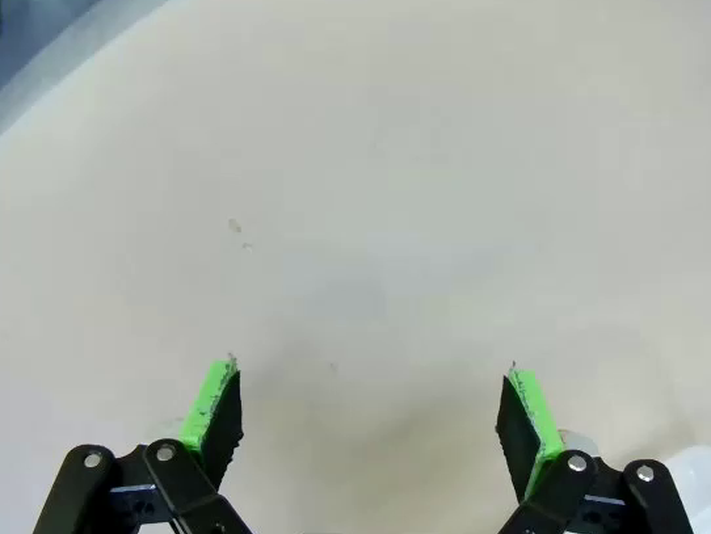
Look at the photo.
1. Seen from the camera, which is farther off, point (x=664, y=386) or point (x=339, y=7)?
Point (x=339, y=7)
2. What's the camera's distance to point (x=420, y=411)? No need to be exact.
About 23 cm
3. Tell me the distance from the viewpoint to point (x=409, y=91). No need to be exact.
About 25 cm
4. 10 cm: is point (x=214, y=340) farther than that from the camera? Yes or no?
Yes
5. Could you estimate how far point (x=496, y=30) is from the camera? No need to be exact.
About 25 cm
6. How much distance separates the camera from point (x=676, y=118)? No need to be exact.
About 23 cm
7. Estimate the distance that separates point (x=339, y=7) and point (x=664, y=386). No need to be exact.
About 29 cm
